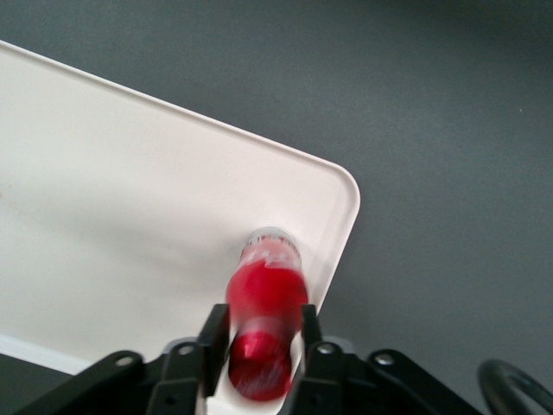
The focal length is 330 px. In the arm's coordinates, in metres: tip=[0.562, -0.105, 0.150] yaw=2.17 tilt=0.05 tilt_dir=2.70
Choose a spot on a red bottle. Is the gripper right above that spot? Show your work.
Red bottle: pixel (266, 308)
Spot straight below the gripper: (259, 322)
Gap right in the image ≈ 0.003 m
Gap up in the image ≈ 0.009 m
Image right, in the arm's axes = (cos(yaw), sin(yaw)) = (cos(2.17), sin(2.17)) = (-0.564, 0.826)
Image up, in the arm's axes = (-sin(yaw), cos(yaw)) = (-0.826, -0.564)
Move = gap right * image right + gap up * image up = 0.003 * (-0.564, 0.826) + 0.009 * (-0.826, -0.564) = (-0.009, -0.003) m
Goal = tip + move = (0.562, -0.105) + (-0.009, -0.003) = (0.553, -0.108) m
Distance to move = sqrt((-0.009)^2 + (-0.003)^2) = 0.009 m
Lined up (within 0.02 m)? 0.009 < 0.02, so yes
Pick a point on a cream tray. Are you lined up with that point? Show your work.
Cream tray: pixel (130, 191)
Spot straight below the gripper: (259, 322)
Gap right in the image ≈ -0.118 m
Gap up in the image ≈ 0.055 m
Image right, in the arm's axes = (cos(yaw), sin(yaw)) = (cos(2.17), sin(2.17)) = (-0.564, 0.826)
Image up, in the arm's axes = (-sin(yaw), cos(yaw)) = (-0.826, -0.564)
Move = gap right * image right + gap up * image up = -0.118 * (-0.564, 0.826) + 0.055 * (-0.826, -0.564) = (0.021, -0.128) m
Goal = tip + move = (0.562, -0.105) + (0.021, -0.128) = (0.583, -0.233) m
Distance to move = sqrt(0.021^2 + (-0.128)^2) = 0.130 m
Lined up (within 0.02 m)? 0.130 >= 0.02, so no
